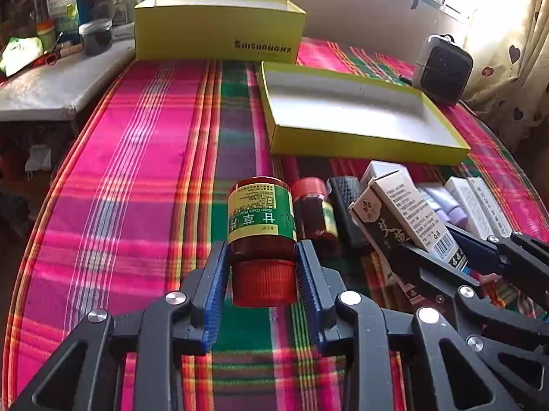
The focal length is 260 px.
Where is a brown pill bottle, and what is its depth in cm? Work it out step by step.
Location: (261, 236)
Endpoints: (228, 242), (295, 241)
Span in pixels = sqrt((295 - 228)^2 + (242 - 241)^2) = 67 px
Real span ≈ 2.9 cm
Depth = focal length * real span / span in pixels = 260 * 2.9 / 67 = 11.3 cm
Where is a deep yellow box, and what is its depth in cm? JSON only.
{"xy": [194, 24], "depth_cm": 34.7}
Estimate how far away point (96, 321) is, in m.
0.060
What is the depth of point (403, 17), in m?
0.590
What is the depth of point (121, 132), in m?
0.248
